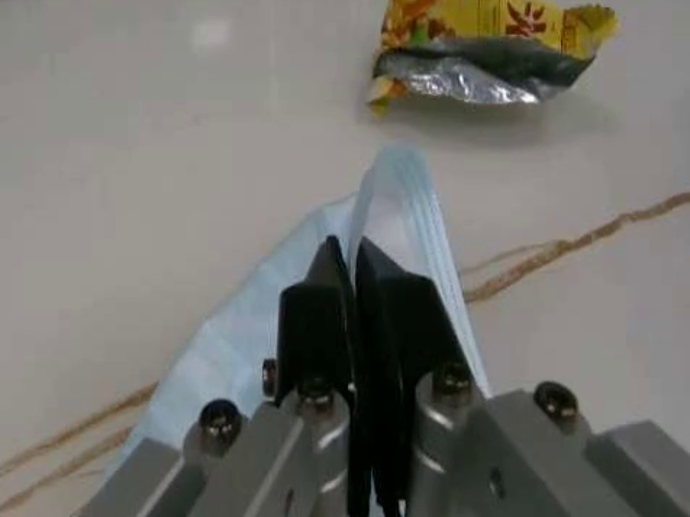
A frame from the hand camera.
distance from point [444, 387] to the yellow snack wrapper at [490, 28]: 17.0 cm
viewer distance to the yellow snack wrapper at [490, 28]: 22.1 cm
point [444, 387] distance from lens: 9.0 cm
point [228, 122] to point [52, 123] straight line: 9.5 cm
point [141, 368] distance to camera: 15.8 cm
